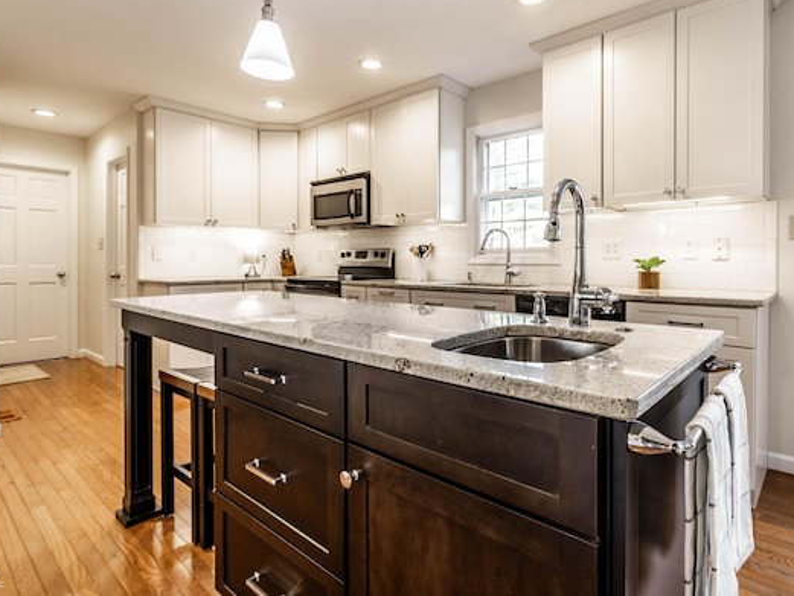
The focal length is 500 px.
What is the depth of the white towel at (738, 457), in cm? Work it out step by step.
Endpoints: (727, 372), (751, 554)
Physical span ≈ 35.4 cm
Span in the image = √((751 - 727)² + (554 - 372)²) = 184 px
Depth = focal length × physical span / span in the image = 500 × 35.4 / 184 = 96.2 cm
